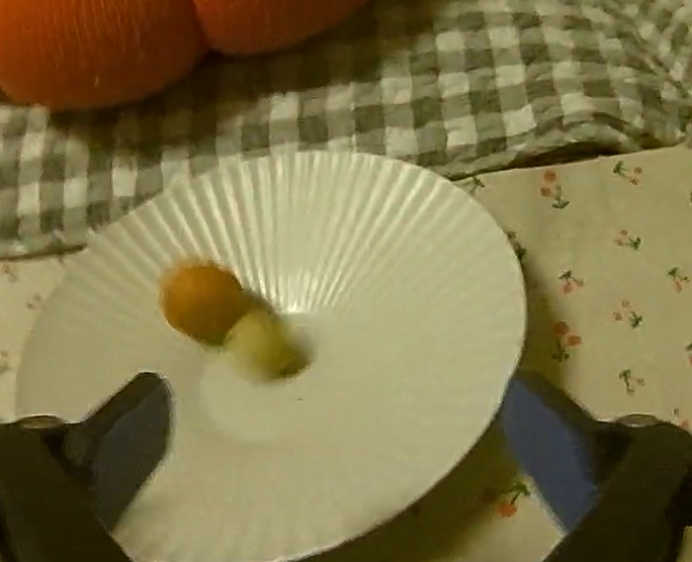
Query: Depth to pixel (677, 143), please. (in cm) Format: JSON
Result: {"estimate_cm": 35.9}
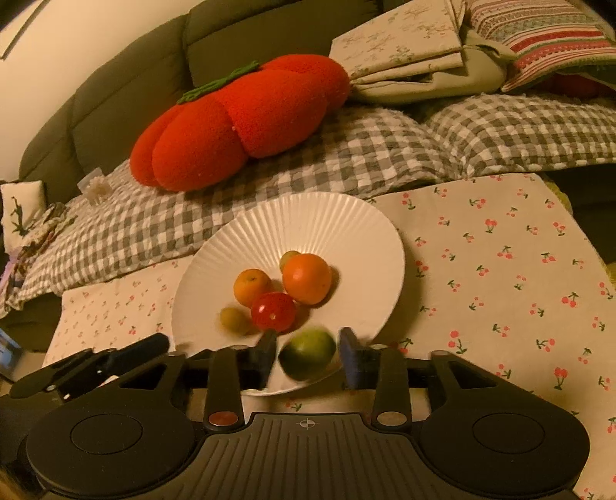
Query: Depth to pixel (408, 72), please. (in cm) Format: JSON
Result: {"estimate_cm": 35.9}
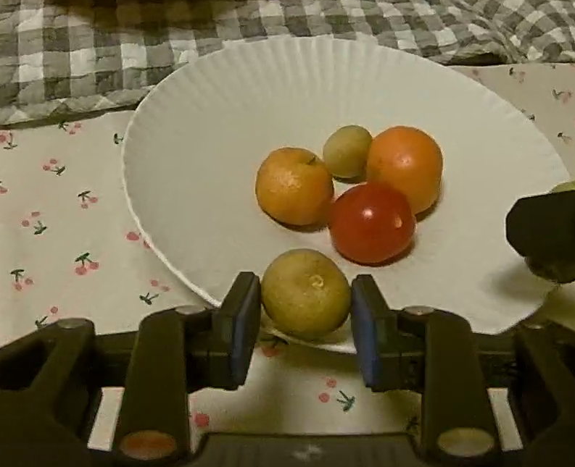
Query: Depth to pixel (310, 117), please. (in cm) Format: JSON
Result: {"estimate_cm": 29.4}
